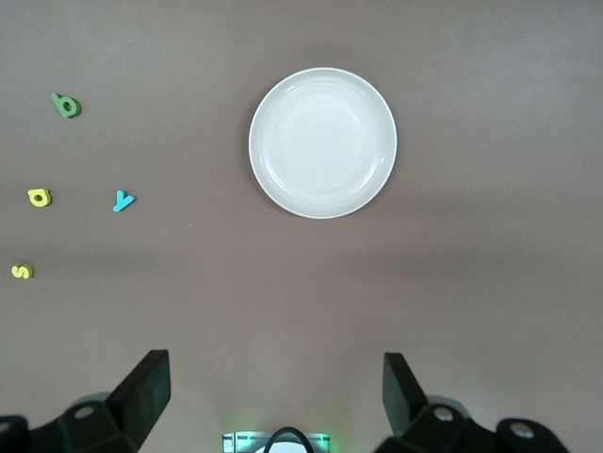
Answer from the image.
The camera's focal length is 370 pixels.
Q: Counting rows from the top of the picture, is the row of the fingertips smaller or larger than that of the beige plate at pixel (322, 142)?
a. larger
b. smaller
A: a
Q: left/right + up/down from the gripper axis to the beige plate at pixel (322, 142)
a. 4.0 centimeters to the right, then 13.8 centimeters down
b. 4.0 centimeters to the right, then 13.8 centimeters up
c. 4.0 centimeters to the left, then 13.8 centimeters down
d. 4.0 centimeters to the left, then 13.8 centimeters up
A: b
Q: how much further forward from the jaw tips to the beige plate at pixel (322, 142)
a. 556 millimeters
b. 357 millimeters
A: b
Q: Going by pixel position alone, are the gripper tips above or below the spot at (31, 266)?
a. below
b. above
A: a
